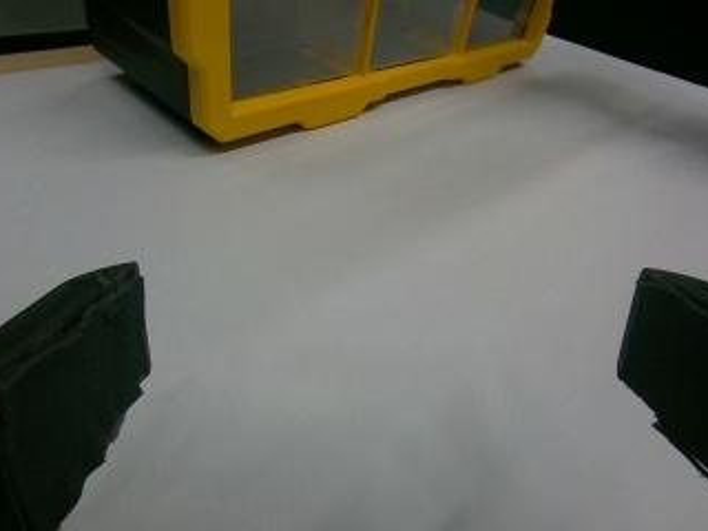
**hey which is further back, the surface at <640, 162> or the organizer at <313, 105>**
The surface at <640, 162> is deeper.

